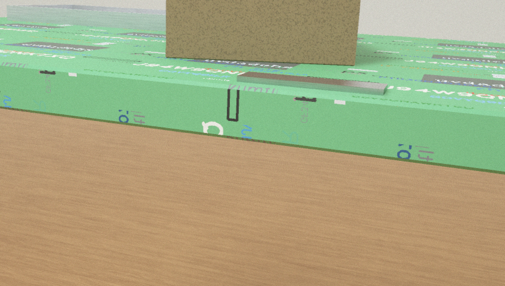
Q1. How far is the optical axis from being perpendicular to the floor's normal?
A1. 15°

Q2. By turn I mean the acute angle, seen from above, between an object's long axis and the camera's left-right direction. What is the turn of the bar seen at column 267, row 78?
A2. 18°

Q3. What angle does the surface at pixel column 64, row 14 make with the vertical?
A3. 0°

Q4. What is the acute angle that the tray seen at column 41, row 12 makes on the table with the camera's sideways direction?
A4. 17°

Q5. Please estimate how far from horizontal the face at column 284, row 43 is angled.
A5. 90°

